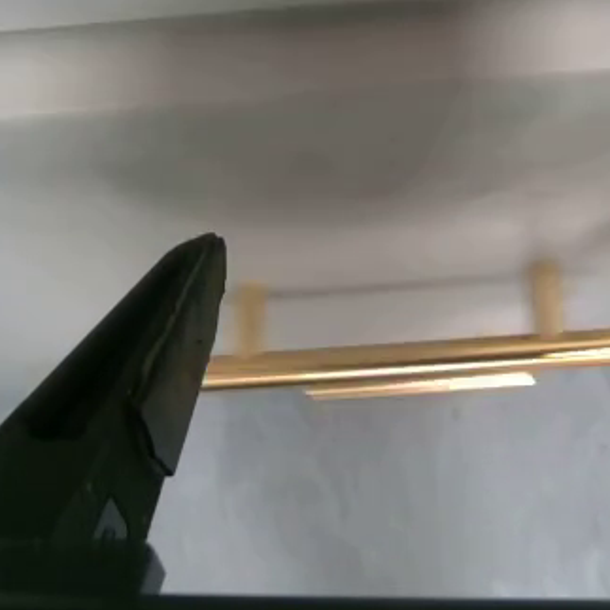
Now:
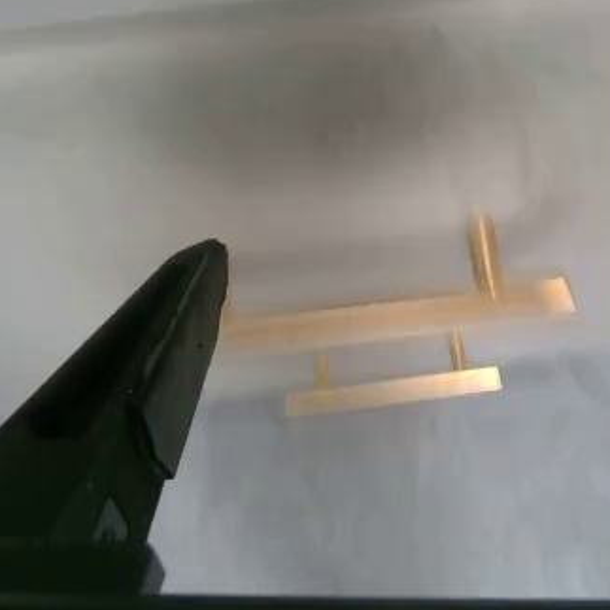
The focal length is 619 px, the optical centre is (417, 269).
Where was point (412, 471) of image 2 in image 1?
[432, 467]
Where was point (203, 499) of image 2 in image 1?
[219, 489]
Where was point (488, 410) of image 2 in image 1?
[516, 407]
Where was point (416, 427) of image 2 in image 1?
[437, 423]
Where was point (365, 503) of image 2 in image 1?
[384, 498]
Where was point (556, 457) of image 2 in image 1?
[579, 458]
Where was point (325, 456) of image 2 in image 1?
[344, 449]
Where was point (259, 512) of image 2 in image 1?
[276, 504]
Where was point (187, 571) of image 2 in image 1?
[203, 561]
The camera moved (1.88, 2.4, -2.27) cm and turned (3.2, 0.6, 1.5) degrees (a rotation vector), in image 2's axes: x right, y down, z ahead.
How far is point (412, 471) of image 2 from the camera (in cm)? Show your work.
Match in image 1: (432, 467)
Lens distortion: small
Without the rotation = (432, 467) rotated by (-3.2, -0.6, -1.5) degrees = (431, 505)
Shift in y = 505 − 471 = 34 px
Pixels from centre = 505 − 269 = 236 px
Depth = (focal length × move down − pixels from centre × move ahead) ÷ shift = (619 × 2.4 − 236 × (-2.27)) ÷ 34 = (1485.6 − (-535.72)) ÷ 34 = 2021.32 ÷ 34 = 59.5 cm
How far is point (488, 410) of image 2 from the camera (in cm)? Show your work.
Match in image 1: (516, 407)
Lens distortion: small
Without the rotation = (516, 407) rotated by (-3.2, -0.6, -1.5) degrees = (515, 441)
Shift in y = 441 − 410 = 31 px
Pixels from centre = 441 − 269 = 172 px
Depth = (focal length × move down − pixels from centre × move ahead) ÷ shift = (619 × 2.4 − 172 × (-2.27)) ÷ 31 = (1485.6 − (-390.44)) ÷ 31 = 1876.04 ÷ 31 = 60.5 cm
